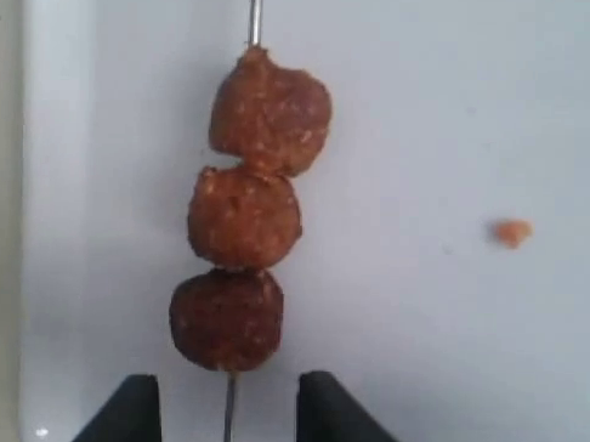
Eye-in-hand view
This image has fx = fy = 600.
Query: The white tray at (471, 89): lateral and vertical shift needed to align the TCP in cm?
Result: right 4.5; up 6.2
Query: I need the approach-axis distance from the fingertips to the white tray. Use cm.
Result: 1.6
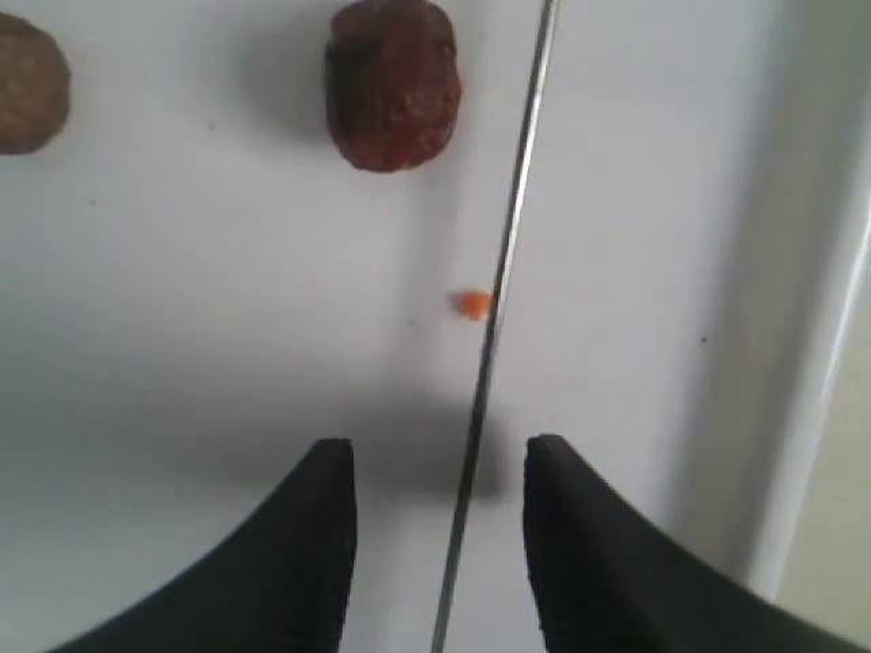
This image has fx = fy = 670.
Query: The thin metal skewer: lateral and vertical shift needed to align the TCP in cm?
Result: right 0.4; down 1.1
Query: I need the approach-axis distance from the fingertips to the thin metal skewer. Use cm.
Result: 0.9
